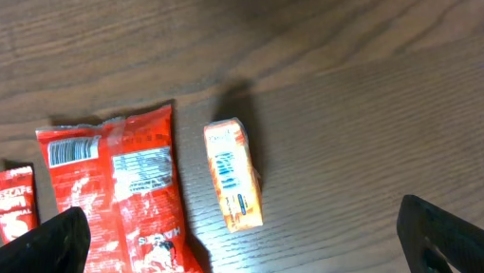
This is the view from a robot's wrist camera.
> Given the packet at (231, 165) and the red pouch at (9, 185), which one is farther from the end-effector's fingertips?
The red pouch.
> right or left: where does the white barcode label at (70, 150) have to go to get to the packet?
Right.
